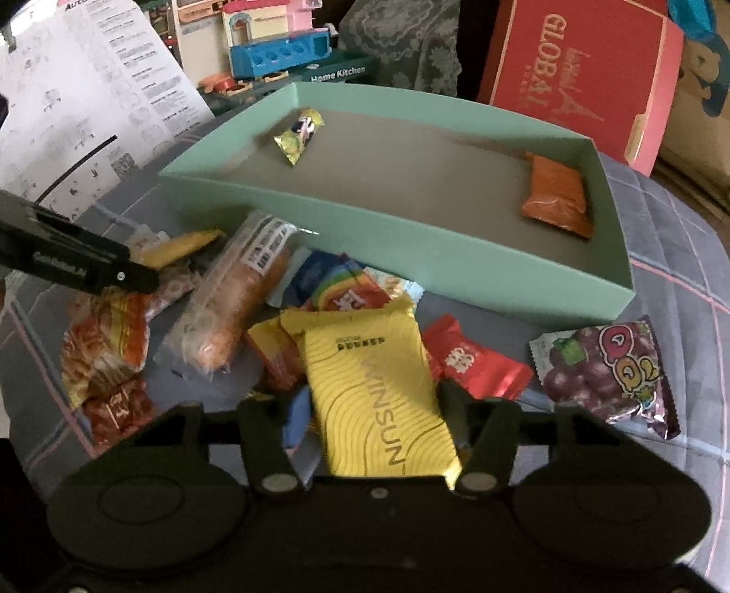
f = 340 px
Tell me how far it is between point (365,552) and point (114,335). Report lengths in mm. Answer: About 202 mm
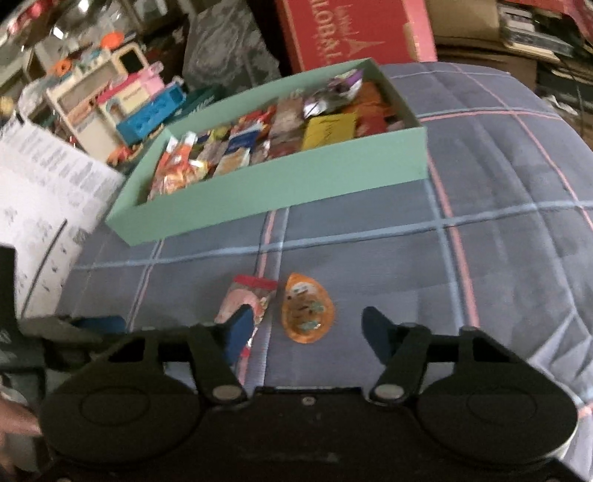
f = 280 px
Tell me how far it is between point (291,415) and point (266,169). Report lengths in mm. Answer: About 217 mm
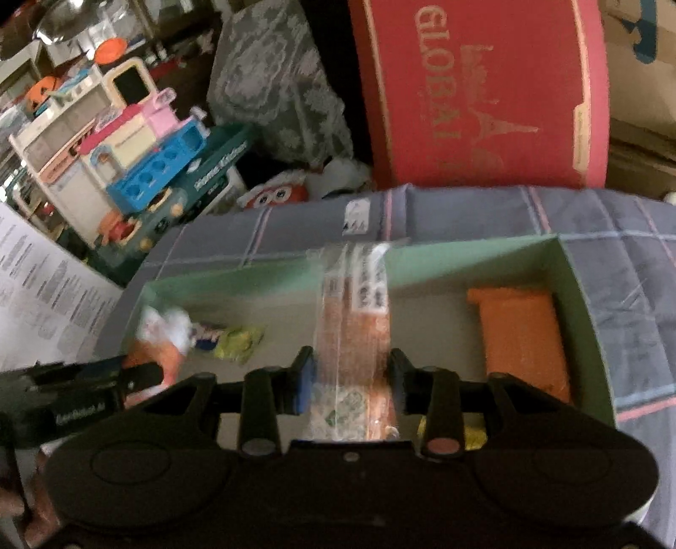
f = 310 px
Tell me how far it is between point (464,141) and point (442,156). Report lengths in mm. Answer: About 36 mm
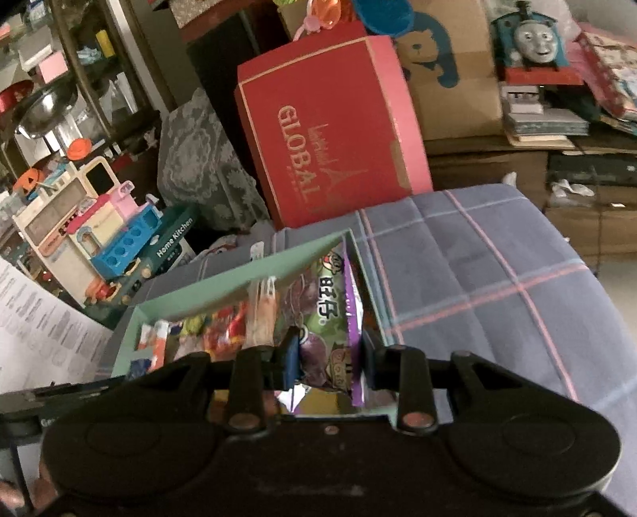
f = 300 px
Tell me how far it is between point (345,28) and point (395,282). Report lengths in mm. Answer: About 471 mm
